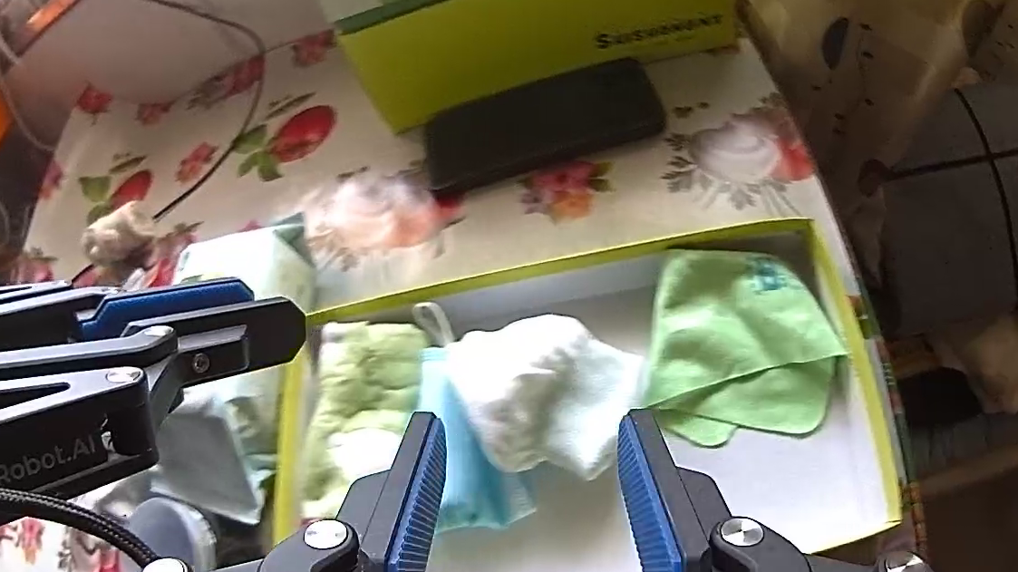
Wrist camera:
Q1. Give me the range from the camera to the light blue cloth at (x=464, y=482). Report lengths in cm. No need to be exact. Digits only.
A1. 23

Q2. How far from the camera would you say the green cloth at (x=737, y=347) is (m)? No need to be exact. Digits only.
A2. 0.24

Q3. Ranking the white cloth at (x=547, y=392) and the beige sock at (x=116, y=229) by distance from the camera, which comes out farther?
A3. beige sock

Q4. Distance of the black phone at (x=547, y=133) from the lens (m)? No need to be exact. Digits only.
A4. 0.35

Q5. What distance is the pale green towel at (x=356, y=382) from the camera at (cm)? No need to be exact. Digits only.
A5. 26

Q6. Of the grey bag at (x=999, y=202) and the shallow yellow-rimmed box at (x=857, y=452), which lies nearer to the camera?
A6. shallow yellow-rimmed box

